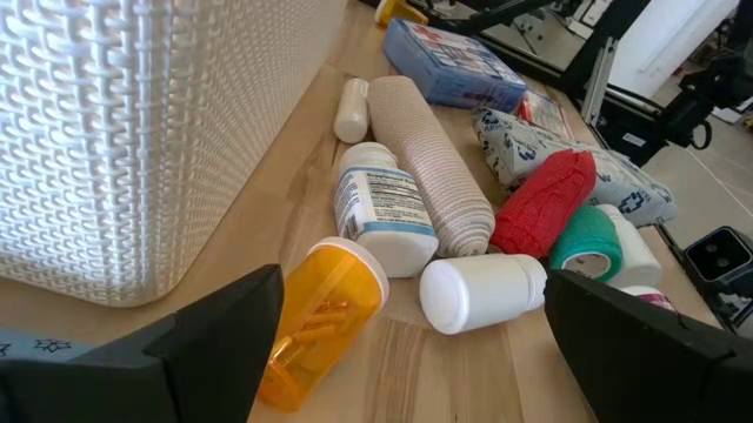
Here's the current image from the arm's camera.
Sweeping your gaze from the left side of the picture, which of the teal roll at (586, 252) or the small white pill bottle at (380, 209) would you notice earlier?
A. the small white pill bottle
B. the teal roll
A. the small white pill bottle
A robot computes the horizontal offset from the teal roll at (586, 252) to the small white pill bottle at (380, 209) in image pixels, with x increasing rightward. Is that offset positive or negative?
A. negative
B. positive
A. negative
